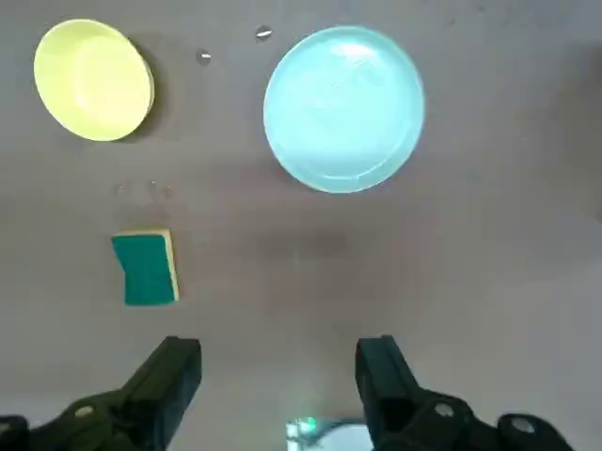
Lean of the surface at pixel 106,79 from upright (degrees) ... 89
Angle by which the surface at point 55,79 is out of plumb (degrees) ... 27
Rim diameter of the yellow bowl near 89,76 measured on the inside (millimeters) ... 111
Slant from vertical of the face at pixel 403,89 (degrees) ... 68
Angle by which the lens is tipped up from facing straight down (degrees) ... 20
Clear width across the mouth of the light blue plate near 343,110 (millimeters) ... 174
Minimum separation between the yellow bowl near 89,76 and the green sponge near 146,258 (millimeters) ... 117
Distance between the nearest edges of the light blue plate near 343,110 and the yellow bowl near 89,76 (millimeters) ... 118
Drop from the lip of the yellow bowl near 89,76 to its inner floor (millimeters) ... 36
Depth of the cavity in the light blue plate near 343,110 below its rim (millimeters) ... 13
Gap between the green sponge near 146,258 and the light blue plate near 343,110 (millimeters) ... 172
